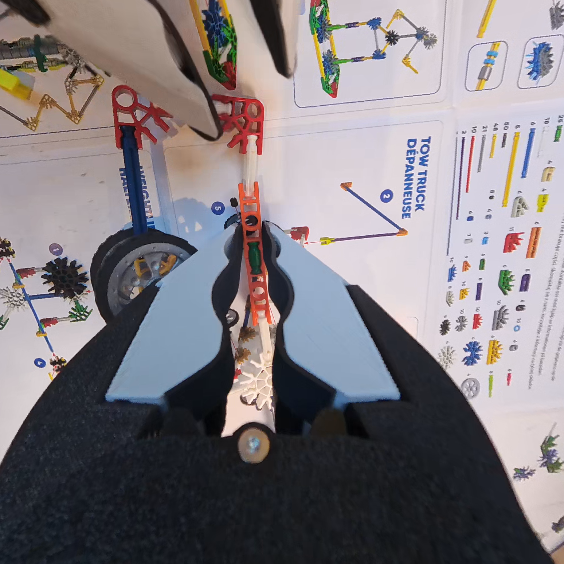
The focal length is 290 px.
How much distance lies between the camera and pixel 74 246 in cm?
14.5

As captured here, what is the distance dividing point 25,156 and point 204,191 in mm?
87

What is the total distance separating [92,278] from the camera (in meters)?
0.127

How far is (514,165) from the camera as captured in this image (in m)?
0.157

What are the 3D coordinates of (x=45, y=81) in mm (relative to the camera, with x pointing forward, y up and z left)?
(115, 91, 107)

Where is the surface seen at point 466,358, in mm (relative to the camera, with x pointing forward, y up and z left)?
(202, -46, -114)

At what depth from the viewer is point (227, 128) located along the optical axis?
126 millimetres

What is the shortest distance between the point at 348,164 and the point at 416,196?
41 millimetres

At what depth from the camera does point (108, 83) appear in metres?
0.118

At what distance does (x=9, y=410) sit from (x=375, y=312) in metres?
0.232

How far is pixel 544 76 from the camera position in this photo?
0.141 m

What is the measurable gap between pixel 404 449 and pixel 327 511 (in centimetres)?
2.0

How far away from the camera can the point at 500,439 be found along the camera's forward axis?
9.14 inches

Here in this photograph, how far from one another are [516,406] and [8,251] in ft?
1.068

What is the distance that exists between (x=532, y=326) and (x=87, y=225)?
0.870 feet

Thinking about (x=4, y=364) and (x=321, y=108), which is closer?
(x=321, y=108)

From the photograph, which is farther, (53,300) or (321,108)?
(53,300)

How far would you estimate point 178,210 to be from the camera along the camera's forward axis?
14.5cm

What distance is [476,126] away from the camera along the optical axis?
0.146 meters

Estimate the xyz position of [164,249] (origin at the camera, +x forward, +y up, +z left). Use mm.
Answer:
(113, 14, 48)
